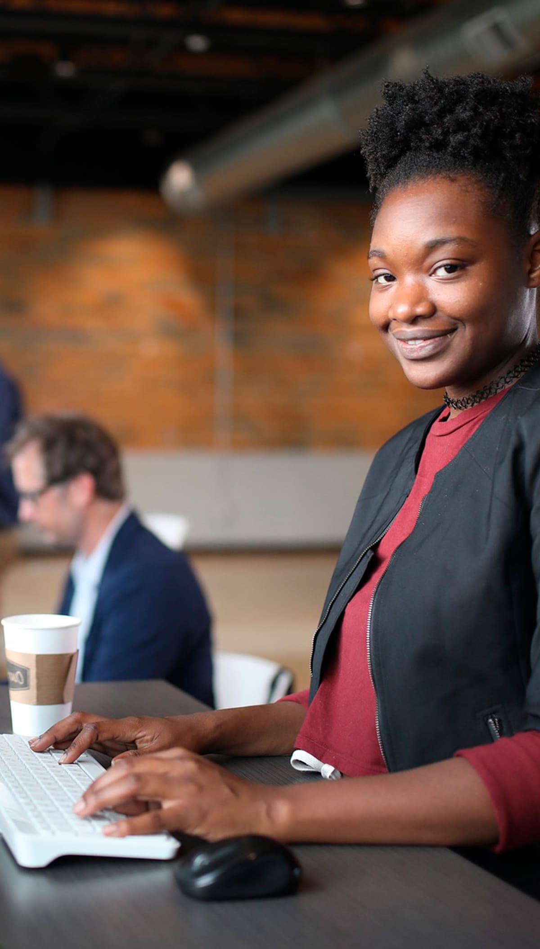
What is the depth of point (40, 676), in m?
1.40
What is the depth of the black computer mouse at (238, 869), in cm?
85.7
